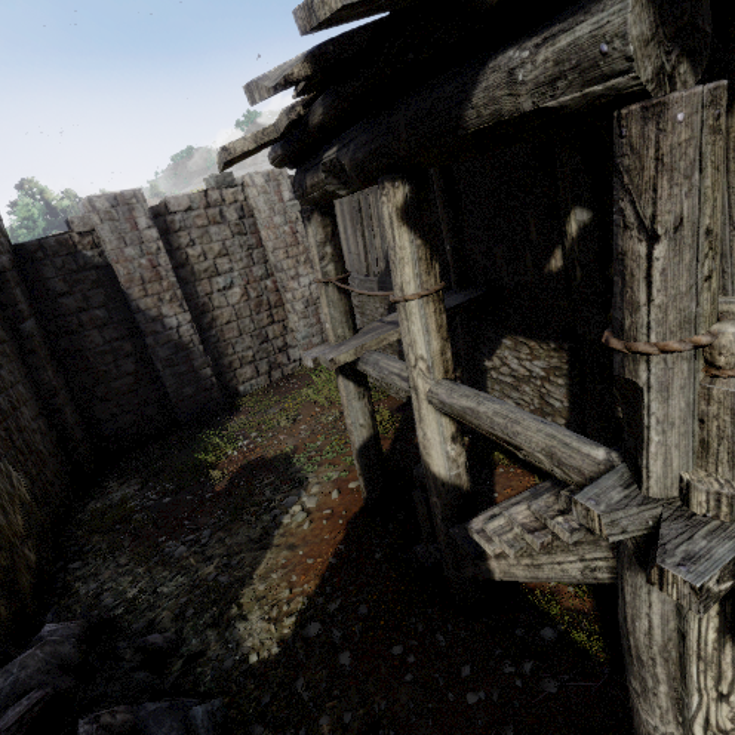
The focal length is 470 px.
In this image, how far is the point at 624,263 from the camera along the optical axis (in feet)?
6.88

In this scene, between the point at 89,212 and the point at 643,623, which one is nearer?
the point at 643,623

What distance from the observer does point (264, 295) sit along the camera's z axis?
48.5ft

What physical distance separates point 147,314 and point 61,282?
203 centimetres

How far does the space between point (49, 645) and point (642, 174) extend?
6836 mm

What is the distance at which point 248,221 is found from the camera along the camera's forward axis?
1413 cm

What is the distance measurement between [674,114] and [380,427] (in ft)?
27.5

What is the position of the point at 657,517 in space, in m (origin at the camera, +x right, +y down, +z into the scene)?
(1.36, 0.70, 2.24)

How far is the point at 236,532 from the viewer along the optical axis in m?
7.80

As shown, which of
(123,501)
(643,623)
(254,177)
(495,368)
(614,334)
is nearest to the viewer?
(614,334)

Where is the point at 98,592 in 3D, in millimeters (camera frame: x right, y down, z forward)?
(-3915, 3247, 7251)

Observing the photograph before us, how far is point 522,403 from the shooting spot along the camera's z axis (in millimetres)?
6775

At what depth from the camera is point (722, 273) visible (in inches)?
149

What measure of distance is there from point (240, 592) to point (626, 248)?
20.5ft

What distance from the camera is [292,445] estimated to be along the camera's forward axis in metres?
10.3

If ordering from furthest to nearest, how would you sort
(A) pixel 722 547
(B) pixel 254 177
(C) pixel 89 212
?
(B) pixel 254 177, (C) pixel 89 212, (A) pixel 722 547

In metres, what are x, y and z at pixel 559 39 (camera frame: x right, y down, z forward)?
(0.88, -1.50, 2.05)

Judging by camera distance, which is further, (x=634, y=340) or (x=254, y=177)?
(x=254, y=177)

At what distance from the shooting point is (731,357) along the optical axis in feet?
6.39

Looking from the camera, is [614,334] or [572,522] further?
[572,522]

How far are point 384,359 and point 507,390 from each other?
8.56 feet

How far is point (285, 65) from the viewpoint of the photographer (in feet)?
9.10

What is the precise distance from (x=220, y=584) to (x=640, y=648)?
556cm
